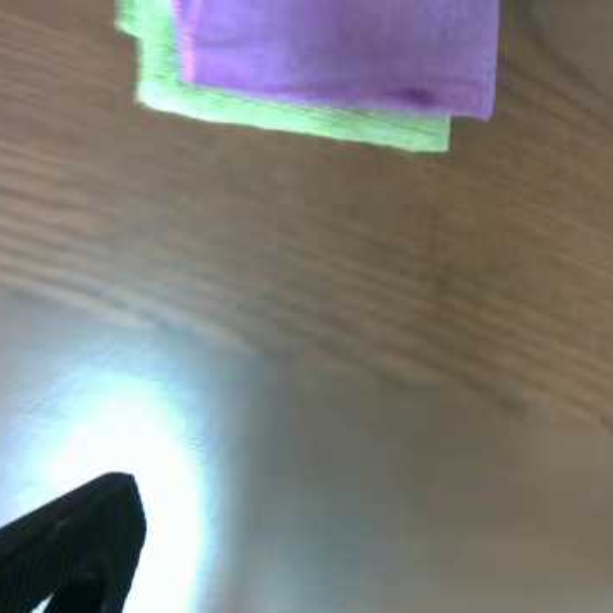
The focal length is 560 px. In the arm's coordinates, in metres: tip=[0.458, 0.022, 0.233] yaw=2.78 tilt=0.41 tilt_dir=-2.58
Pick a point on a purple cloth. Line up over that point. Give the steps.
Purple cloth: at (355, 53)
Going straight down, the gripper lands at: (285, 309)
Offset right in the picture ≈ 0.029 m
Offset up in the picture ≈ 0.129 m
Picture right, in the arm's axes = (cos(yaw), sin(yaw)) = (cos(2.78), sin(2.78)) = (-0.935, 0.354)
Picture up, in the arm's axes = (-sin(yaw), cos(yaw)) = (-0.354, -0.935)
Move = offset right × picture right + offset up × picture up = 0.029 × (-0.935, 0.354) + 0.129 × (-0.354, -0.935) = (-0.073, -0.110) m
Target = tip + move = (0.458, 0.022) + (-0.073, -0.110) = (0.385, -0.088) m
Length of the move = √((-0.073)² + (-0.110)²) = 0.132 m
Lined up before the move (within 0.02 m)? 0.132 ≥ 0.02, so no
